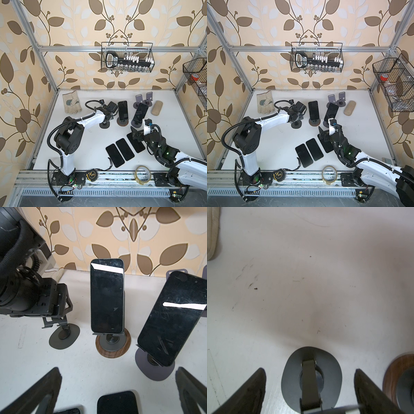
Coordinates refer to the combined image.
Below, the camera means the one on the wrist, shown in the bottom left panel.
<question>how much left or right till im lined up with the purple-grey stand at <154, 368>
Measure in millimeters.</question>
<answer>About 80 mm right.</answer>
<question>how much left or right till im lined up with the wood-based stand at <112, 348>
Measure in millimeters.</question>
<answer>About 11 mm left.</answer>
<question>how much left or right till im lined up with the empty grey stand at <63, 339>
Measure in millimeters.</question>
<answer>About 154 mm left.</answer>
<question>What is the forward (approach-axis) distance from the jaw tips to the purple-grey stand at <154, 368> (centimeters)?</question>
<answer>Around 10.9 cm forward.</answer>
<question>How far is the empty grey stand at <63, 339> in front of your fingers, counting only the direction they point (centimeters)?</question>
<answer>The empty grey stand at <63, 339> is 19.5 cm ahead.</answer>
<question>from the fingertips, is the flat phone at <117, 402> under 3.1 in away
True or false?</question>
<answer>False.</answer>
